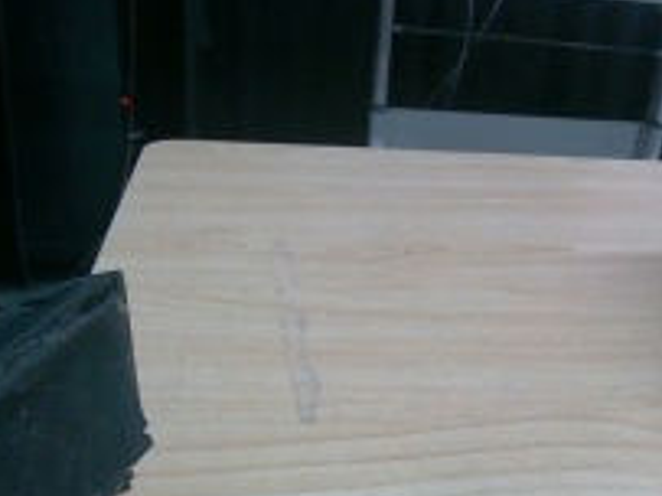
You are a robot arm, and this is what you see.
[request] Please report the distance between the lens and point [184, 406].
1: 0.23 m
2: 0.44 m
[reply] 1
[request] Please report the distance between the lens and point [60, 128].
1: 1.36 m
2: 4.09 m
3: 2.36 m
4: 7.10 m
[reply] 1
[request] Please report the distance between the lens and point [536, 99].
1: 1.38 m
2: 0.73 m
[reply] 1
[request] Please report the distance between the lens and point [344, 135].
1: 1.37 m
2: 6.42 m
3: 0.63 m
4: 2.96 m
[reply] 1
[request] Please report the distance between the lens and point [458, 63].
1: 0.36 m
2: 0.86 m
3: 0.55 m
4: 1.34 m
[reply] 4
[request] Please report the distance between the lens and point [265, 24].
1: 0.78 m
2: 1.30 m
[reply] 2
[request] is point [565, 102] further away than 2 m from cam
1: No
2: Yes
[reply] 1
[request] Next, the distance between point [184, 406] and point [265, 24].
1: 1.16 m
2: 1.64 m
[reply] 1
